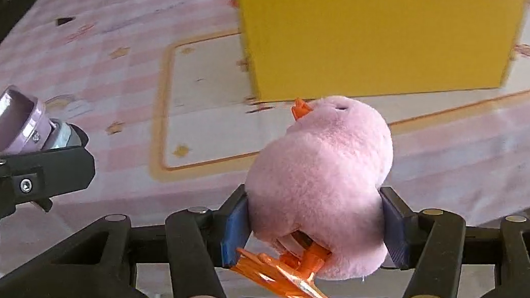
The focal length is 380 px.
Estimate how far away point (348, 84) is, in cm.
33.3
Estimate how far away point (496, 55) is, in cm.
31.8
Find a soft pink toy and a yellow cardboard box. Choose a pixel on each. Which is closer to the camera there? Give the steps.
Soft pink toy: at (314, 183), depth ≈ 11.3 cm
Yellow cardboard box: at (430, 10), depth ≈ 28.4 cm
Comparison: 11.3 < 28.4
Closer to the camera: soft pink toy
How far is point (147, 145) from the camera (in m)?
0.313
